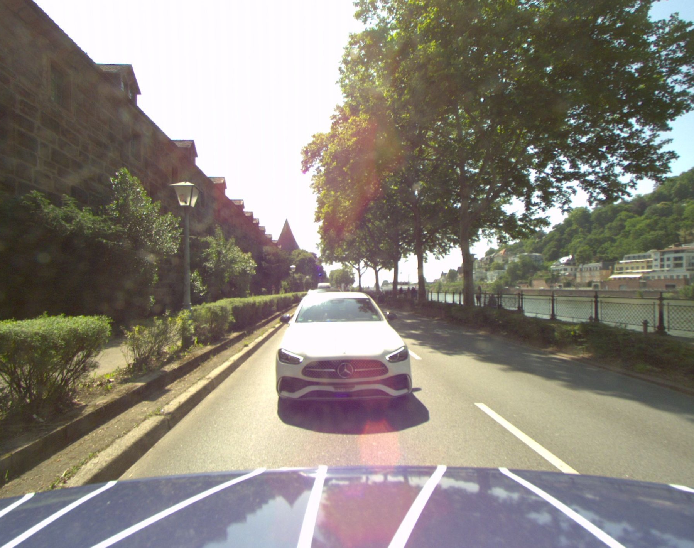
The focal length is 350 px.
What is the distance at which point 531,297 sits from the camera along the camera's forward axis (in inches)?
706

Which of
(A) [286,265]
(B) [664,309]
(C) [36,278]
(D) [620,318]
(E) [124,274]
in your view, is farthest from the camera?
(A) [286,265]

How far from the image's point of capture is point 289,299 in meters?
22.9

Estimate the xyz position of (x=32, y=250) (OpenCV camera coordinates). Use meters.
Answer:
(-7.36, -0.56, 7.71)

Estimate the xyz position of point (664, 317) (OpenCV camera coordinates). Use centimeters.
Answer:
(936, 132, 1109)

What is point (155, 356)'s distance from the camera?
547cm

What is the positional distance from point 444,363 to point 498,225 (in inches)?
945

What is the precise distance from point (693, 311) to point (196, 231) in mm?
22227

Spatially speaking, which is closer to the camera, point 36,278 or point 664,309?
point 36,278

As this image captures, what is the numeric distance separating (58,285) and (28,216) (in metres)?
1.67

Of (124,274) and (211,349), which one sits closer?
(211,349)

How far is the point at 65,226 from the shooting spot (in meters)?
8.53

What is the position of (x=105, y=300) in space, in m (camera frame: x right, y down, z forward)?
(-6.74, 0.75, 9.25)

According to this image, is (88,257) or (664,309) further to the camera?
(664,309)

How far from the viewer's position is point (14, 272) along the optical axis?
751 centimetres

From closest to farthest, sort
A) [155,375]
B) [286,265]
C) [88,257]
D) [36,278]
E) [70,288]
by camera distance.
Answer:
1. [155,375]
2. [36,278]
3. [70,288]
4. [88,257]
5. [286,265]

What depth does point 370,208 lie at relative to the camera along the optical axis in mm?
40495

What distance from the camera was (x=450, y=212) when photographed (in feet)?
103

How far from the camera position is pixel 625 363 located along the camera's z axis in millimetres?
7300

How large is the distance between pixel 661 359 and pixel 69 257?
42.0 ft

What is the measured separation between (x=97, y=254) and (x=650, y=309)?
16.5 meters

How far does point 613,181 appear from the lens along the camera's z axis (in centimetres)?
1907

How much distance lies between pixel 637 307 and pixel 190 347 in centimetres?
1353
